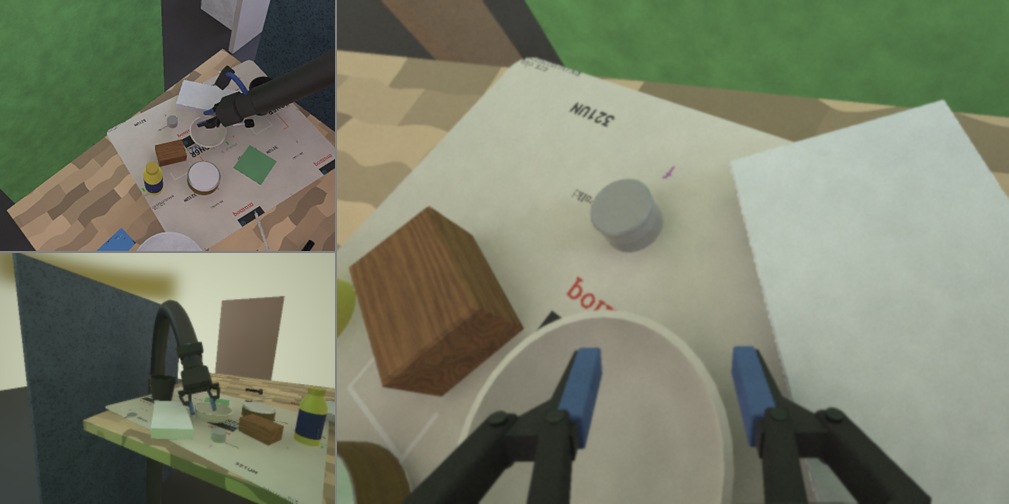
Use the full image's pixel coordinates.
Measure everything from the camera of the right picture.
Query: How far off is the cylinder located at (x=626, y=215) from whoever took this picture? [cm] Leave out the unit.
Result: 18.9
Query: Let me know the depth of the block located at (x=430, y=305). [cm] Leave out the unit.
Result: 17.8
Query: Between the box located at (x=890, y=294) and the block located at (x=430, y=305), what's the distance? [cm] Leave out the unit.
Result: 18.5
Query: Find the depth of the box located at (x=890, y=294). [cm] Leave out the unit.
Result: 13.8
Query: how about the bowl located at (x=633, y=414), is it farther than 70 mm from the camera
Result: yes
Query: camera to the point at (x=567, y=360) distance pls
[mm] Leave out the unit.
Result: 170
